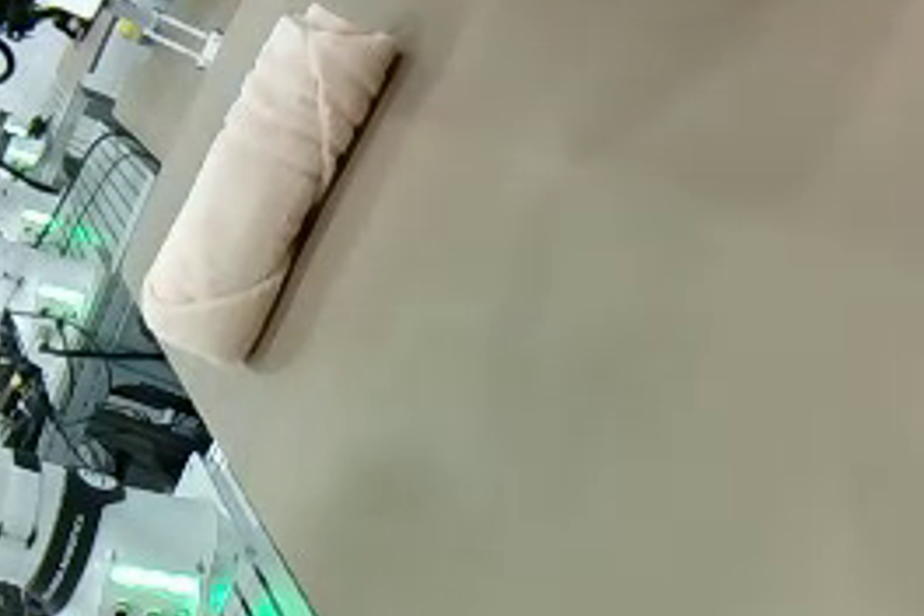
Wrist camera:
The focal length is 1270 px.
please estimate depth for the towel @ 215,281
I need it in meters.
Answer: 0.710 m.
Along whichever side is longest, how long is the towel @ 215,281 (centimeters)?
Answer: 21.3 cm.
